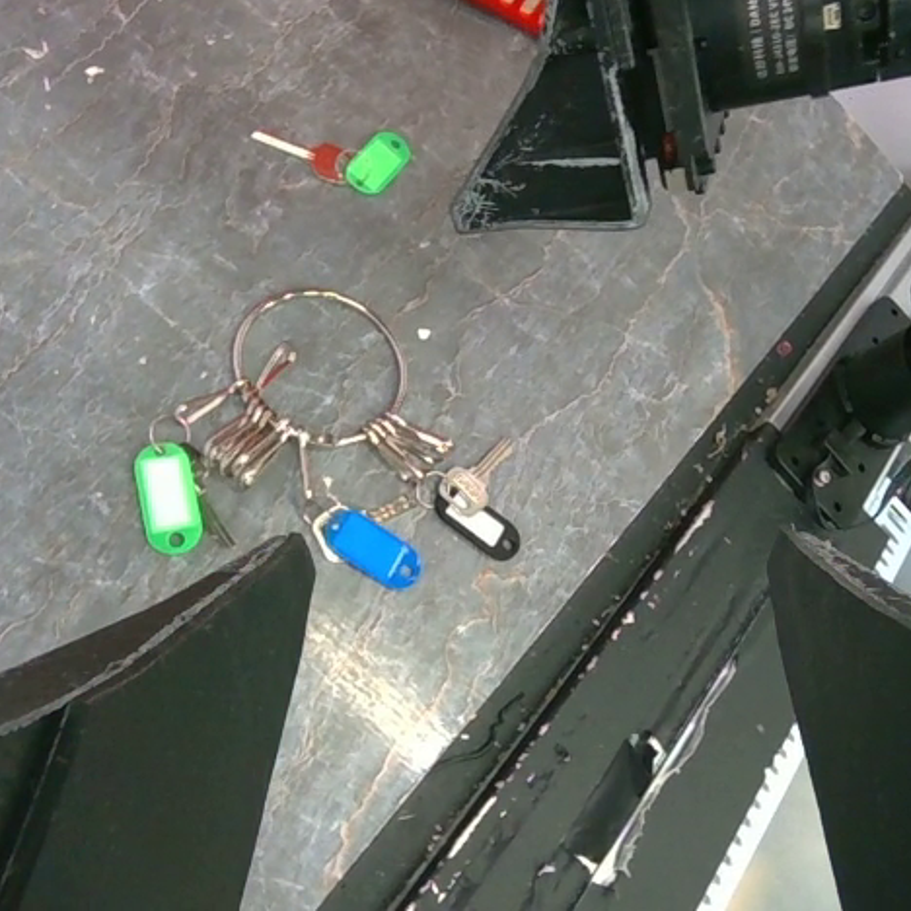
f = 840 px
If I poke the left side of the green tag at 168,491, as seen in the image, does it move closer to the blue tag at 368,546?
yes
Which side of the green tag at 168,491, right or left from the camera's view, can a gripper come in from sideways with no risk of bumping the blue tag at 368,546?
left
